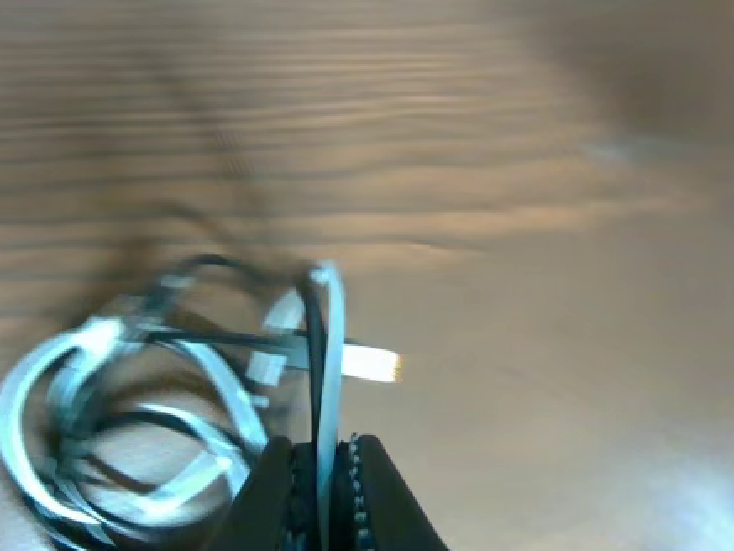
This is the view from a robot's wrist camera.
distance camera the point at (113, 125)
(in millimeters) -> ~231mm
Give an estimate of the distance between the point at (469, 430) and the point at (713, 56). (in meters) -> ~0.327m
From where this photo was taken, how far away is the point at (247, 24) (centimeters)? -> ~26.2cm
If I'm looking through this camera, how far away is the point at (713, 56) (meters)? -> ~0.404m
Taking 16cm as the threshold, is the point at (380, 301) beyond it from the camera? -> yes
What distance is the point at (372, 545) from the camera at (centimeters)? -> ~6.4cm
